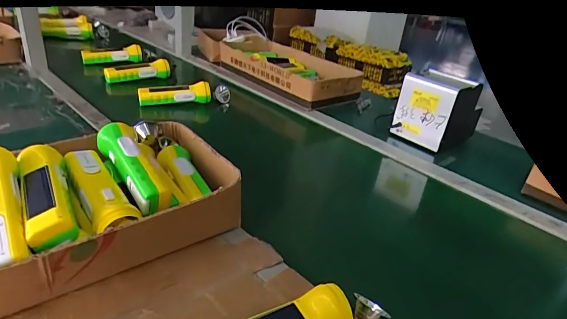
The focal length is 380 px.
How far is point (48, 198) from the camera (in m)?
0.404
